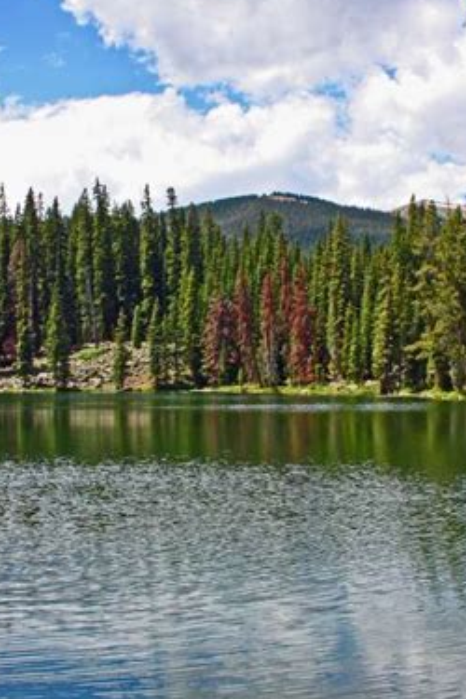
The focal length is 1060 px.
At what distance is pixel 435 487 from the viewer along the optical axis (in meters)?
40.5

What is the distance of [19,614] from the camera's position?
67.9ft

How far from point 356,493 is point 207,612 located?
19.0 m

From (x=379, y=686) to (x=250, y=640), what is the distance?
3.27 metres

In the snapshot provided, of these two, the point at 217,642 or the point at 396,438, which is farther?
the point at 396,438

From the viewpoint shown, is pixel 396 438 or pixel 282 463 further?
pixel 396 438

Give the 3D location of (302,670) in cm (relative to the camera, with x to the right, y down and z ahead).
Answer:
(112, 515, 1695)

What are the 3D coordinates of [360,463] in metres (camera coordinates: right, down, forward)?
(5.91, 5.33, 49.60)

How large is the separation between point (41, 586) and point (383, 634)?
26.4ft

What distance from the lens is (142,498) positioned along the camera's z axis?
38.1 metres

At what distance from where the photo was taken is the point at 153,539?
1155 inches

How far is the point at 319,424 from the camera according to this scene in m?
77.3

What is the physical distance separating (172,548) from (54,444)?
3617 cm

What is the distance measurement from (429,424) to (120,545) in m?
49.5

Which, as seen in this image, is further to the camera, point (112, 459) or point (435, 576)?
point (112, 459)

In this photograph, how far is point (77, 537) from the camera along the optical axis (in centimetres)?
2978

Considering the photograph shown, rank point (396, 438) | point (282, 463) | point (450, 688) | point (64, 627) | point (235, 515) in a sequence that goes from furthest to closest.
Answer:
point (396, 438) > point (282, 463) > point (235, 515) > point (64, 627) > point (450, 688)

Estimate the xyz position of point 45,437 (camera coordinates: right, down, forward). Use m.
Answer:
(-12.28, 5.80, 69.10)

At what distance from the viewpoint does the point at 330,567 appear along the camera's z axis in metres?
25.5

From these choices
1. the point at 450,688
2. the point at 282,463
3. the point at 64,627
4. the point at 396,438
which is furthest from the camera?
the point at 396,438

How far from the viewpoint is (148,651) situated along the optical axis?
1805 centimetres

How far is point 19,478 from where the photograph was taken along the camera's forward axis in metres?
44.9

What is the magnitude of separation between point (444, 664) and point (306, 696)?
287 cm
